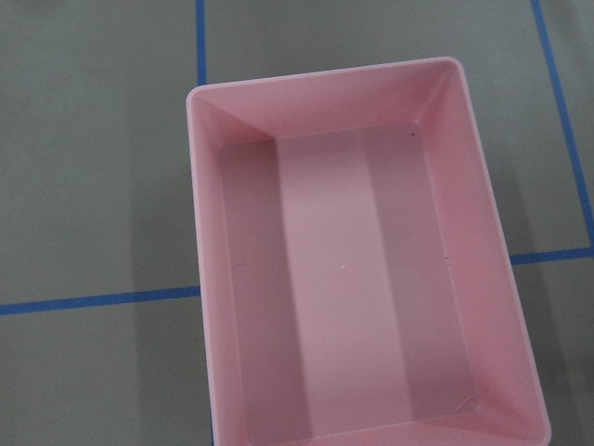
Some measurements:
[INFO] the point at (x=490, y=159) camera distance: 47 cm
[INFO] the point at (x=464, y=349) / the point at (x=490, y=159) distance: 20 cm
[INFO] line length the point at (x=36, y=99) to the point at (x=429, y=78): 42 cm
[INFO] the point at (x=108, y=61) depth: 49 cm
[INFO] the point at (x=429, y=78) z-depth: 40 cm
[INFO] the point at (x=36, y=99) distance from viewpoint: 47 cm
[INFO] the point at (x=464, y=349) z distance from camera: 42 cm
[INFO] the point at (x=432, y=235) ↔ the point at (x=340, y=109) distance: 16 cm
